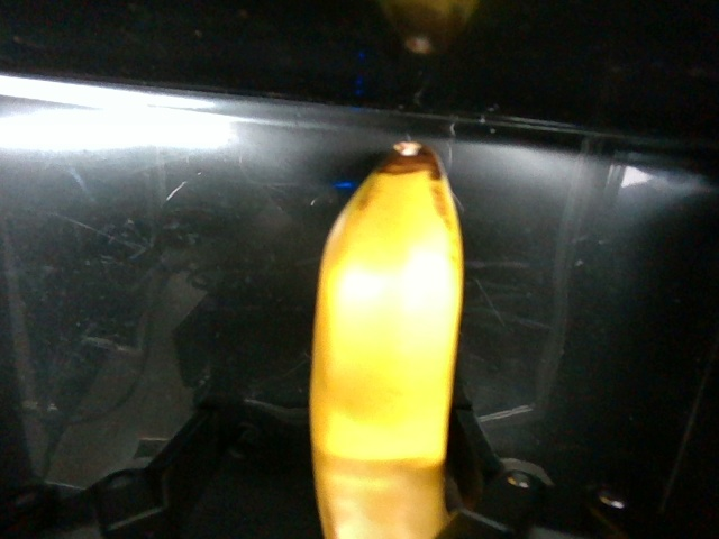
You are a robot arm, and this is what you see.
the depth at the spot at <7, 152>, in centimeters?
I'd estimate 12.7 cm.

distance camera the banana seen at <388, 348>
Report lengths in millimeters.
About 109 mm.

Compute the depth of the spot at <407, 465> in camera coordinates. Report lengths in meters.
The camera is 0.121 m from the spot at <407, 465>.

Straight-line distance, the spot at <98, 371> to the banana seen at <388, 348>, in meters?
I get 0.101 m.

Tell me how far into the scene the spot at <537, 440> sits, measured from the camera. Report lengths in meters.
The spot at <537, 440> sits about 0.149 m away.

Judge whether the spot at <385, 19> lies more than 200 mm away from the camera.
No

